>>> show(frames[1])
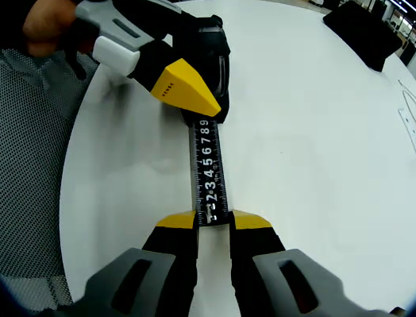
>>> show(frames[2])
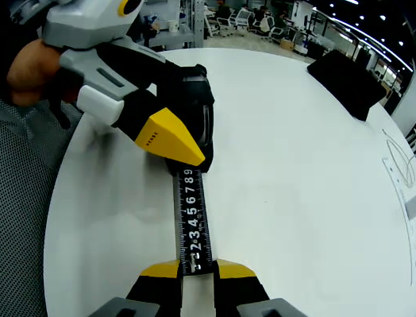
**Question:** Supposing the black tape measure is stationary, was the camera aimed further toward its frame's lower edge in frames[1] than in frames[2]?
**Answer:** Yes.

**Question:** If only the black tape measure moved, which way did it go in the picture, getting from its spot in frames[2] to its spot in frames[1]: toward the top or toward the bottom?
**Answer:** Toward the top.

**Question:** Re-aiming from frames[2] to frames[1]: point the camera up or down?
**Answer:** Down.

